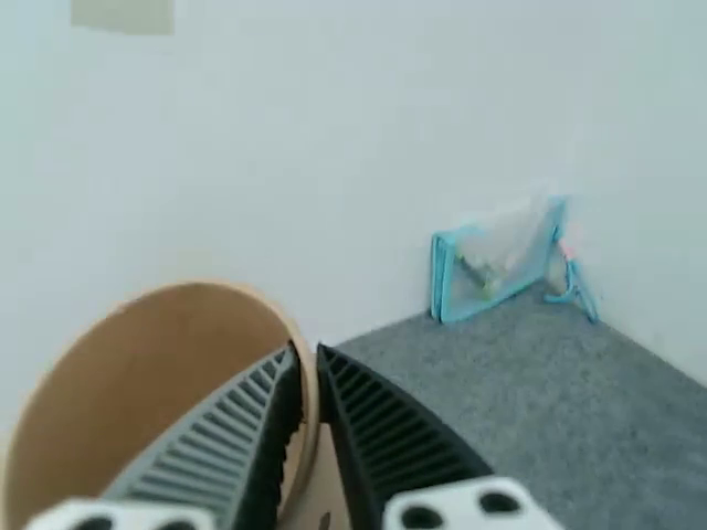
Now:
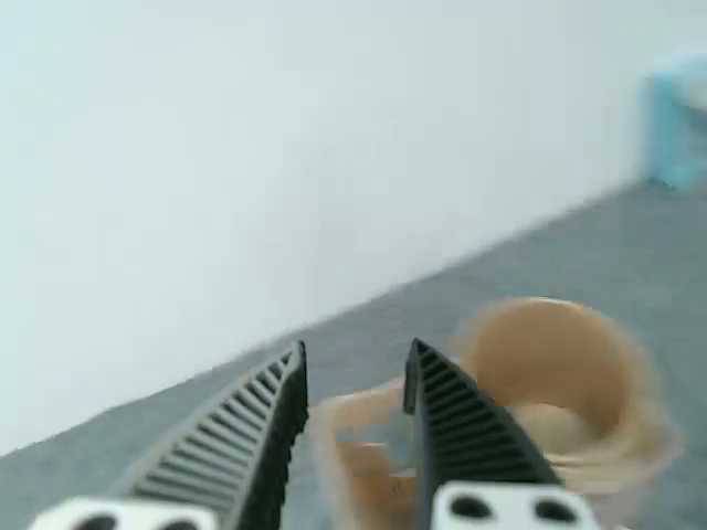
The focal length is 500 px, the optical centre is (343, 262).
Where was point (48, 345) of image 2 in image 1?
out of view
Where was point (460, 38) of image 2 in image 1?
[206, 130]
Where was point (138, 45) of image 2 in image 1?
out of view
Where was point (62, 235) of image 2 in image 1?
out of view
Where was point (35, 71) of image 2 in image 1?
out of view
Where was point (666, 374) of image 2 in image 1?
hidden
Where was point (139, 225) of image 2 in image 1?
out of view
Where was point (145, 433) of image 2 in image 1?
out of view
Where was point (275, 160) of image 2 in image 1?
out of view
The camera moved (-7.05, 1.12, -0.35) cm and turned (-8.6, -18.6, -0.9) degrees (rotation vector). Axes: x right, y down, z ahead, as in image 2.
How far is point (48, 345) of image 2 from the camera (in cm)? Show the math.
Same point in image 1: out of view, so can't triangulate
Depth by eye ≈ 44.6 cm
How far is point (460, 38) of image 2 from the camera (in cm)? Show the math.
Same point in image 1: (206, 130)
Lens distortion: small
With the camera's turn undone = (206, 130) rotated by (8.6, 18.6, 0.9) degrees = (372, 51)
Parallax in x = 372 - 460 = -88 px
Pixels from centre = 372 - 343 = 29 px
Depth = (focal length * move right - pixels from centre * move ahead) / parallax = (500 * (-7.05) - 29 * (-0.35)) / (-88) = (-3525 - (-10.15)) / (-88) = -3514.85 / (-88) = 39.9 cm
